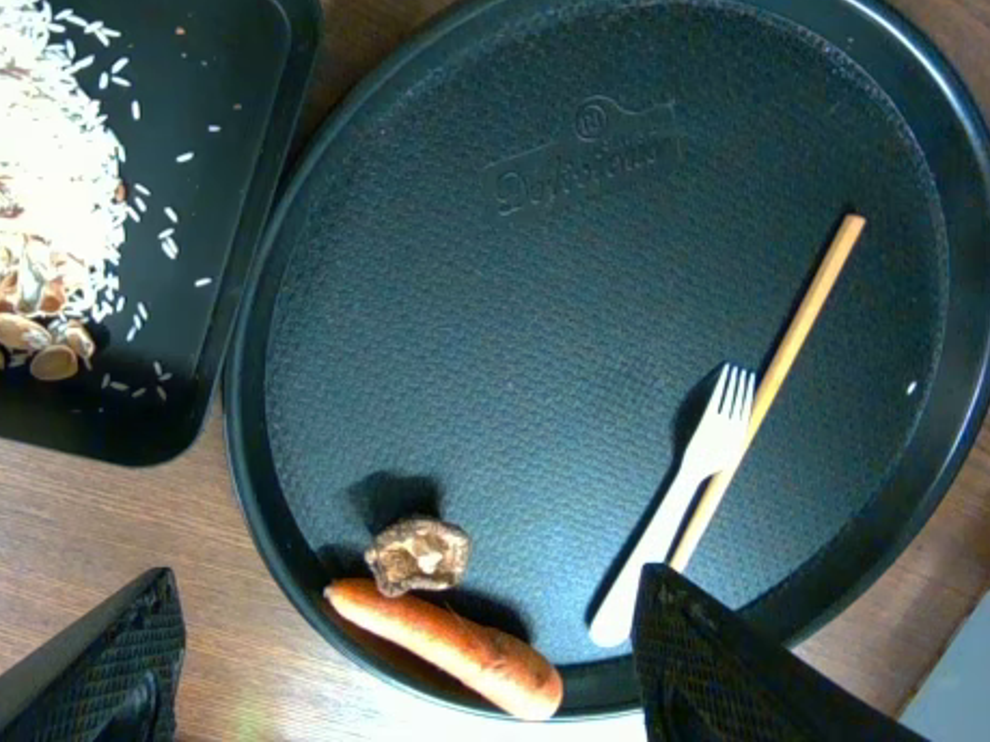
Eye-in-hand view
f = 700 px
EE vertical move in image to aim at the round tray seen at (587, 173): Up
jaw tips to the round tray forward along the approach axis: 22.4 centimeters
lateral move to align with the carrot: Right: 3.1 centimeters
